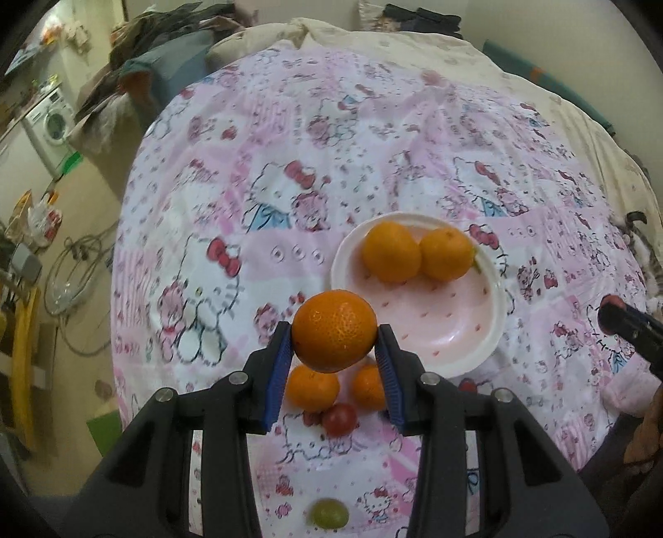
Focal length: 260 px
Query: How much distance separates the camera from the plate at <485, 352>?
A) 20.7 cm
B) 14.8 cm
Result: A
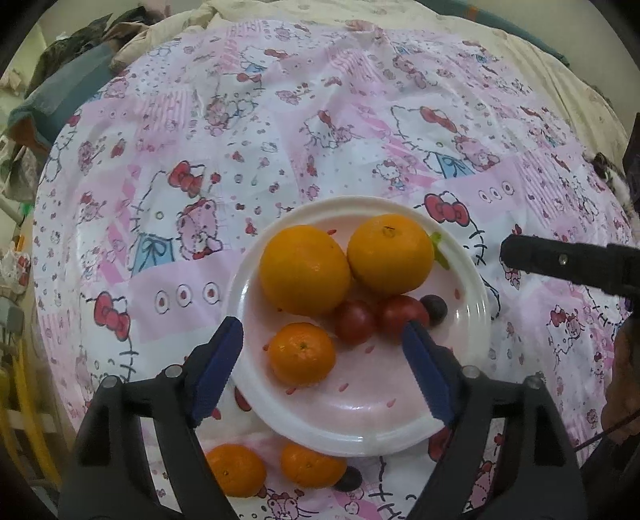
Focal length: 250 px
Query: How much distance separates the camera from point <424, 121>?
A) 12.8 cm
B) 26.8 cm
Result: B
